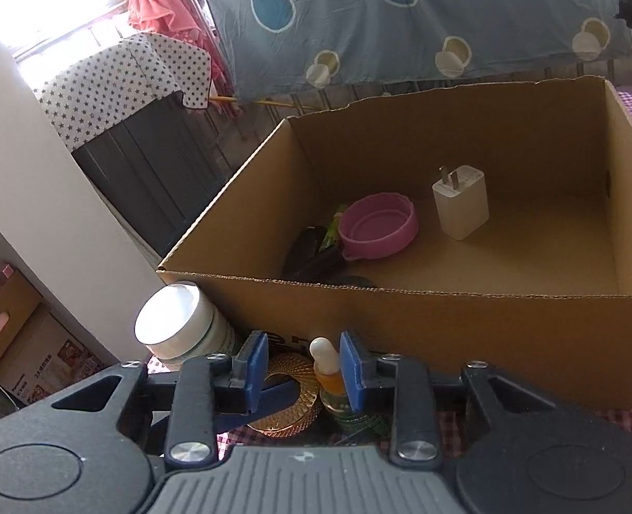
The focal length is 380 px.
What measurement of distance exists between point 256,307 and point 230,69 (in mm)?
1677

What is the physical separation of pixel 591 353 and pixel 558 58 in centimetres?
146.8

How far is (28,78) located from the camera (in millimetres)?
1137

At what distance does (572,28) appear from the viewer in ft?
3.266

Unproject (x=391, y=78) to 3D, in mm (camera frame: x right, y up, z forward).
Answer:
(309, 718, 1445)

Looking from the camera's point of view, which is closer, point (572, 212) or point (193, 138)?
point (572, 212)

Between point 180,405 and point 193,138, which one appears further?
point 193,138

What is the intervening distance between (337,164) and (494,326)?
0.882 ft

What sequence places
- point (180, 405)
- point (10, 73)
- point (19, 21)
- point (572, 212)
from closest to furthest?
point (180, 405), point (572, 212), point (10, 73), point (19, 21)

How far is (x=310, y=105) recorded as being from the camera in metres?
1.719

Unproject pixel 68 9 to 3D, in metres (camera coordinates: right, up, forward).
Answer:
(-1.178, 1.179, 1.302)

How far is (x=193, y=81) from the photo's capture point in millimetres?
1231

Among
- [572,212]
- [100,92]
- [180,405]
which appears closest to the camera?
[180,405]

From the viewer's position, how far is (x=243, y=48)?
1.545m

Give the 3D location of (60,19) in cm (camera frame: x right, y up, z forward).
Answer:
(-118.5, 110.5, 127.7)

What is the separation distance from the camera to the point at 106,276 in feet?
3.034

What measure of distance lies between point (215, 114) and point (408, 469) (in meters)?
1.915

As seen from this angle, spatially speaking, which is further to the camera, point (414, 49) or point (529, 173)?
point (414, 49)

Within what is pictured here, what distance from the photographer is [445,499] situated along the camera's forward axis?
0.157ft

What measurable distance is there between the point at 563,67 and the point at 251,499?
164.9 centimetres

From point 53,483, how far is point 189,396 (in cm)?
3.6

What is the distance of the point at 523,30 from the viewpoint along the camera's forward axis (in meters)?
1.094

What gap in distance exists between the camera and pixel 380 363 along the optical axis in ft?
0.326
